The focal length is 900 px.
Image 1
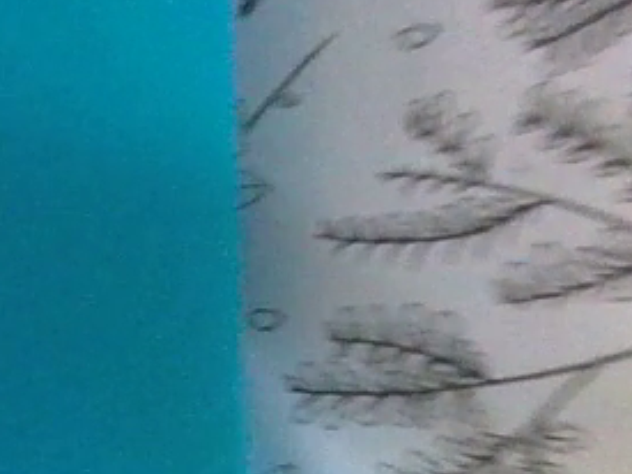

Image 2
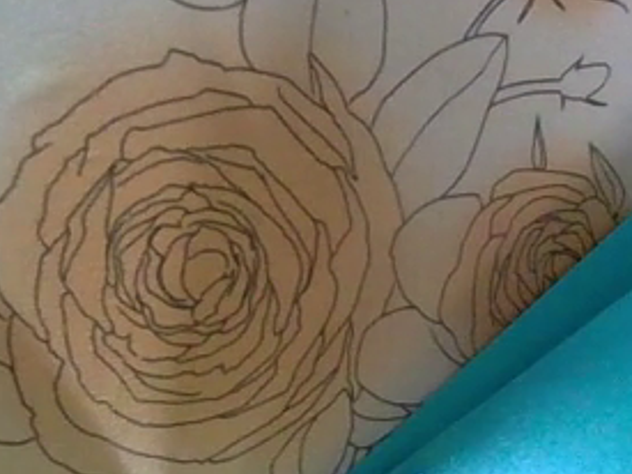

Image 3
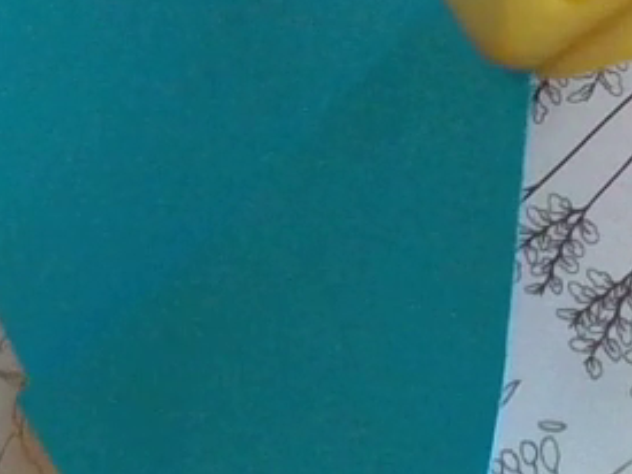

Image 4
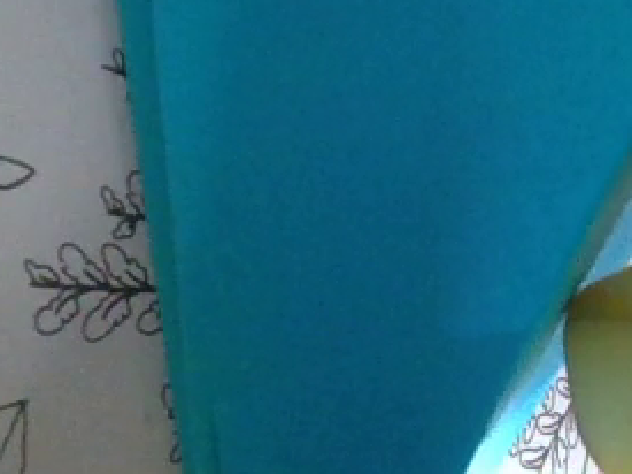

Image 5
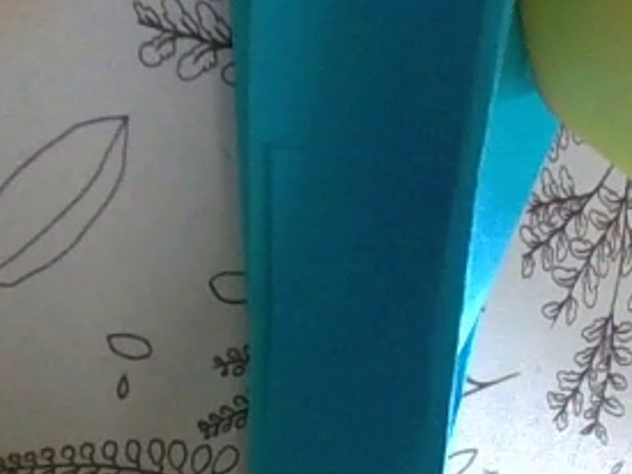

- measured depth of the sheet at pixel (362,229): 3.7 inches
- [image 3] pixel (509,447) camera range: 5.0 inches
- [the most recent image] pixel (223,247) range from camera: 3.7 inches
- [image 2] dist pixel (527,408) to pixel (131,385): 1.7 inches
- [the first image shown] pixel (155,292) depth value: 4.3 inches
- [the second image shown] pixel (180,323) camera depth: 3.4 inches
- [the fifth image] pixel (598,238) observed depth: 4.9 inches
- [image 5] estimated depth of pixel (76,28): 3.5 inches
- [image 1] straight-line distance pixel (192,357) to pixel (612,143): 2.2 inches
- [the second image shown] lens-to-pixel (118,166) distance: 3.2 inches
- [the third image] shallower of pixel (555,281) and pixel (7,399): pixel (555,281)
